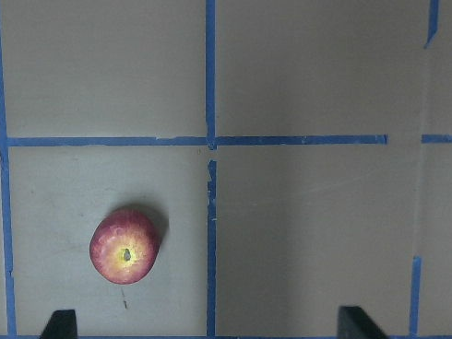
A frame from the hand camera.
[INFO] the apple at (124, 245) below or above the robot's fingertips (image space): above
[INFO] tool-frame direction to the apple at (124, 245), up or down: down
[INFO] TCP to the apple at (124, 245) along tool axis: 27.2 centimetres
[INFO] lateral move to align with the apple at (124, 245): left 6.2 centimetres
